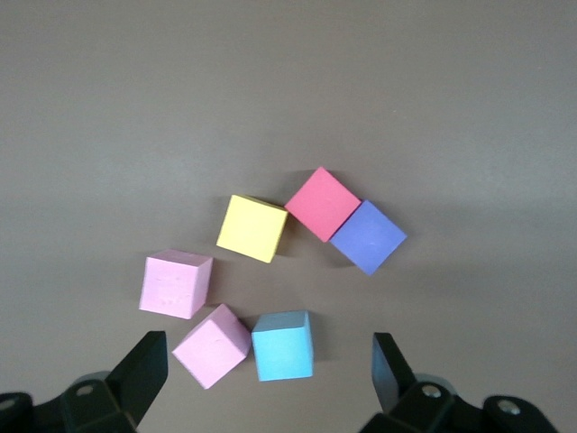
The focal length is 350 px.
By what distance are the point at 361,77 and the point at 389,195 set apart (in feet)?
0.49

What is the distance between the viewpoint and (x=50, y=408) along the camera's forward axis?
0.340ft

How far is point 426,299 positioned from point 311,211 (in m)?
0.20

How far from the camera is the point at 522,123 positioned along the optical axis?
419 mm

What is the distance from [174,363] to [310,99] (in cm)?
39.0

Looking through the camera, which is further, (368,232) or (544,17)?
(544,17)

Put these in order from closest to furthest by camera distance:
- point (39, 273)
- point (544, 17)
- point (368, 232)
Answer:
point (368, 232) < point (544, 17) < point (39, 273)

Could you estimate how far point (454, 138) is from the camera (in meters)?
0.42

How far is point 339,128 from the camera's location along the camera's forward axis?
1.417 feet

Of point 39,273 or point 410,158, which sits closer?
point 410,158

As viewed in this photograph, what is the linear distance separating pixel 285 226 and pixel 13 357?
0.42 metres

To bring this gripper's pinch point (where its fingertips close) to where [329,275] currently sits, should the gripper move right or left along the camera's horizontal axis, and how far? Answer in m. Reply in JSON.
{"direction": "right", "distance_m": 0.059}

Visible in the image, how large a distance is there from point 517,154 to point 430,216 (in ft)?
0.42

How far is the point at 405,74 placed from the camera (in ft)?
1.39

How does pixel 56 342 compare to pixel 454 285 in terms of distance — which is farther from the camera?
pixel 56 342

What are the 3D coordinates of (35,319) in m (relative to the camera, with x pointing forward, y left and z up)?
(0.475, 0.351, -0.136)

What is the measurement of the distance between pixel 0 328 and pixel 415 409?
0.59m

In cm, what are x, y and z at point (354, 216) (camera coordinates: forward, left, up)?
(38.0, -6.9, 0.5)

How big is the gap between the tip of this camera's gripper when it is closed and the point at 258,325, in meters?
0.26

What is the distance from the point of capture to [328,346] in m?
0.45

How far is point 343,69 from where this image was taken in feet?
1.40

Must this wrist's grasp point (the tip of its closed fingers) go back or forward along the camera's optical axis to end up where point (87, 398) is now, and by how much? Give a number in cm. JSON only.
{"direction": "back", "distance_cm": 6.4}

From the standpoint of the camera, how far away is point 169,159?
1.466 ft

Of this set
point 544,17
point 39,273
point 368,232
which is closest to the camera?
point 368,232

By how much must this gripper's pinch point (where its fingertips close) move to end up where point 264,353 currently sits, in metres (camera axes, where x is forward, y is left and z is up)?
(0.234, 0.020, -0.089)

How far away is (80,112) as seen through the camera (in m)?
0.45

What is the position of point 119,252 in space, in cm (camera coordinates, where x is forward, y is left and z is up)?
(46.1, 22.8, -4.2)
